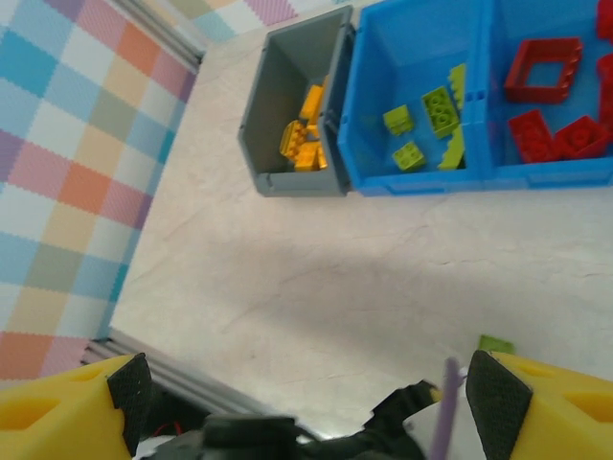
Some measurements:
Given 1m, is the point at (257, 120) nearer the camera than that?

Yep

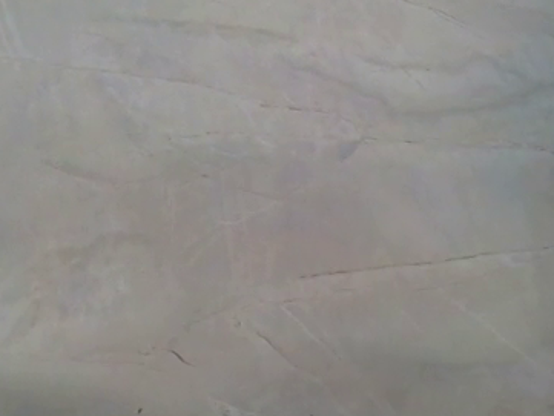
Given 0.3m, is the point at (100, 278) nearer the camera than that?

Yep

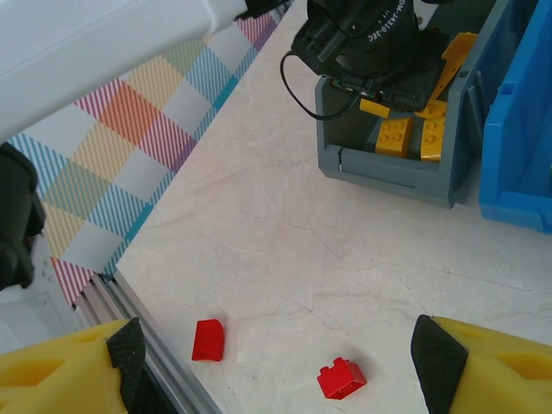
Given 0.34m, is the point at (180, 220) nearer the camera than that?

Nope

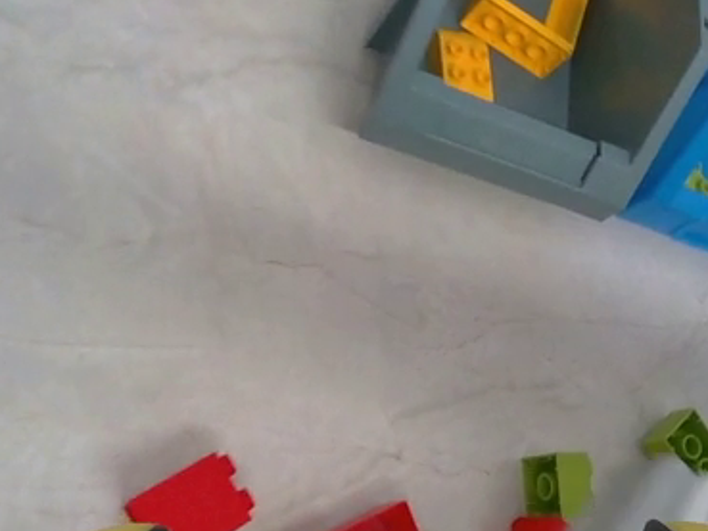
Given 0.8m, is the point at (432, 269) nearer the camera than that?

Yep

